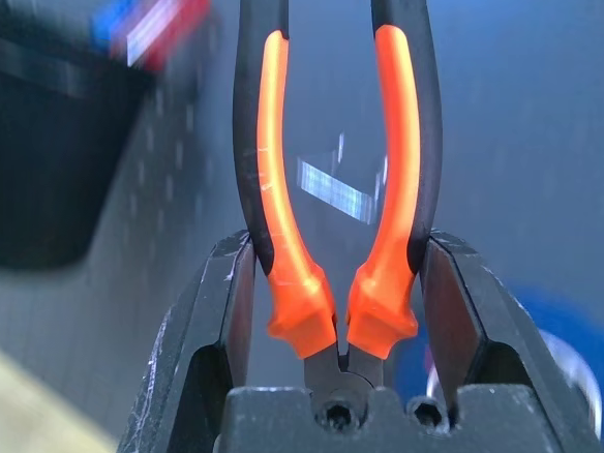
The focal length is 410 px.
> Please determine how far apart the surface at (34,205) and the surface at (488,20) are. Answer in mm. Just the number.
227
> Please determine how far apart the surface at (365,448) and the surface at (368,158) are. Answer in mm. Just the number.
173
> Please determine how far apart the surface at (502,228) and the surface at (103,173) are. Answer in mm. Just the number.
198
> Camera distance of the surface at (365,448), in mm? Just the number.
62
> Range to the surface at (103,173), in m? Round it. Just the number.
0.20
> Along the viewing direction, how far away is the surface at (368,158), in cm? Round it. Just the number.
22
